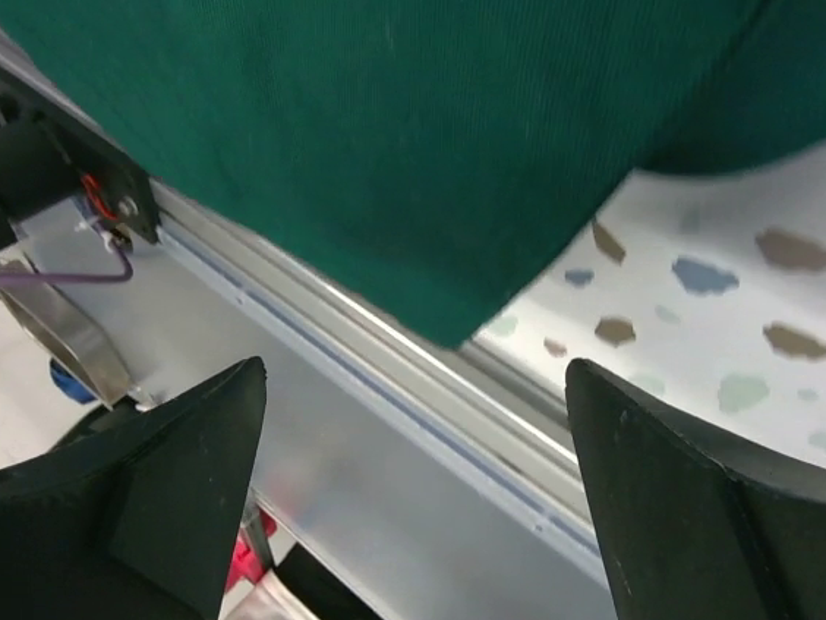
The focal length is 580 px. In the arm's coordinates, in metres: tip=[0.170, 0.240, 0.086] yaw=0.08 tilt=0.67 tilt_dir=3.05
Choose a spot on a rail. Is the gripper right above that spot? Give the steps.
Rail: at (381, 427)
Where the gripper would land: (559, 227)
Error right in the image ~ -0.094 m
Error up in the image ~ -0.207 m
Image right, in the arm's axes = (cos(yaw), sin(yaw)) = (cos(0.08), sin(0.08)) = (0.997, 0.080)
Image up, in the arm's axes = (-sin(yaw), cos(yaw)) = (-0.080, 0.997)
Move = error right * image right + error up * image up = -0.094 * (0.997, 0.080) + (-0.207) * (-0.080, 0.997) = (-0.077, -0.214) m
Target = tip + move = (0.170, 0.240) + (-0.077, -0.214) = (0.093, 0.026) m
Length of the move = sqrt((-0.077)**2 + (-0.214)**2) = 0.227 m
Lined up (within 0.02 m)? 0.227 >= 0.02, so no
